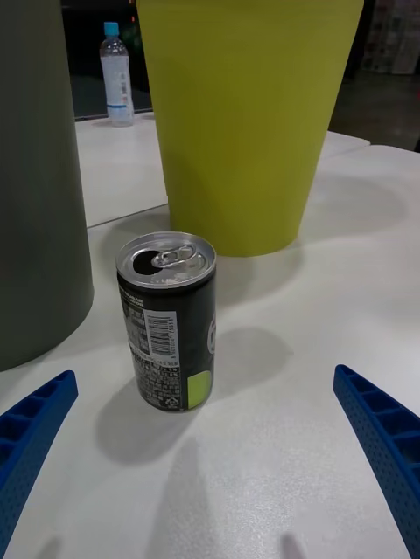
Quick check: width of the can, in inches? ~1.9 inches
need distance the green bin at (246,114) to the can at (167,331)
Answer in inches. ~7.7 inches
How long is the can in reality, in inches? ~4.4 inches
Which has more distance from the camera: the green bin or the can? the green bin
